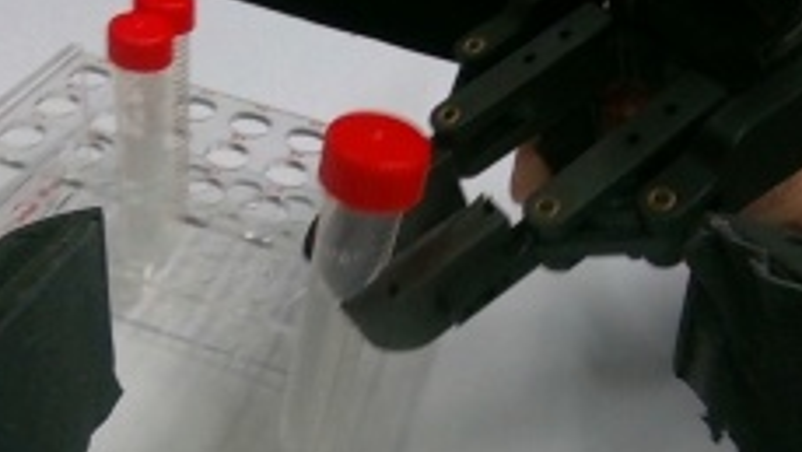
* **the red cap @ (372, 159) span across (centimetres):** 2.0
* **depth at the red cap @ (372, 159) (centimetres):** 14.4
